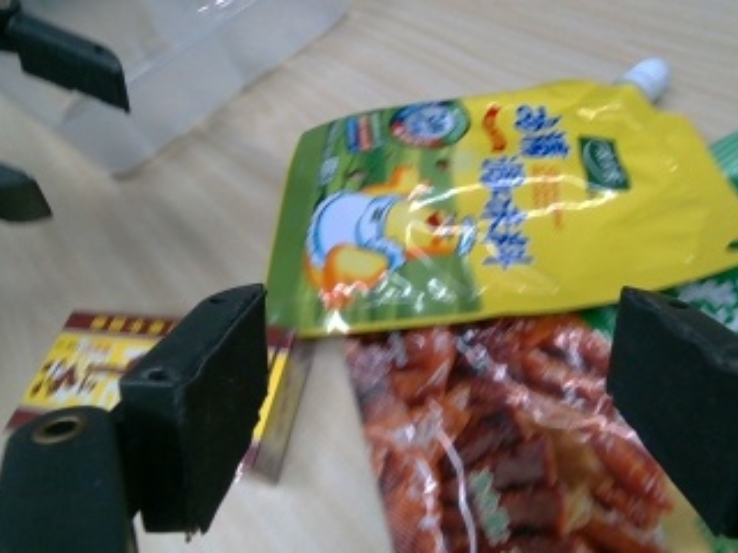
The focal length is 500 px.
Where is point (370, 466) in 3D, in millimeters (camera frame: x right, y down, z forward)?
(1, 73, 193)

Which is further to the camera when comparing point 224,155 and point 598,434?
point 224,155

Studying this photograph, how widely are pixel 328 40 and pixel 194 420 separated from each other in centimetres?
35.5

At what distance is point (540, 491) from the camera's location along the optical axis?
164 millimetres

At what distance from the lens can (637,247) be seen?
19.2 centimetres

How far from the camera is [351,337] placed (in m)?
0.218

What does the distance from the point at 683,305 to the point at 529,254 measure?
0.409 feet

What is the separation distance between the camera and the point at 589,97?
0.249 metres

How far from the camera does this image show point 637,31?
0.951ft

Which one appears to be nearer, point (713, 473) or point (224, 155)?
point (713, 473)

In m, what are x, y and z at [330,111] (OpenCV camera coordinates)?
(-0.024, -0.105, 0.320)

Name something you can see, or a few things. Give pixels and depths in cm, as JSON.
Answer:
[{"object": "red snack bag", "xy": [501, 459], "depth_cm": 17.2}]

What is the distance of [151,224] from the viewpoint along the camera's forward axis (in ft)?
0.998

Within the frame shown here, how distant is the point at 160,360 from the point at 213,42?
0.294 metres

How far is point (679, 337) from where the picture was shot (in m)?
0.075

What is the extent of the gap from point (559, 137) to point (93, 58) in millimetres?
195

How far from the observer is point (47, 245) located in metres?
0.319

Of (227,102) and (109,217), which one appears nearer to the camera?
(109,217)
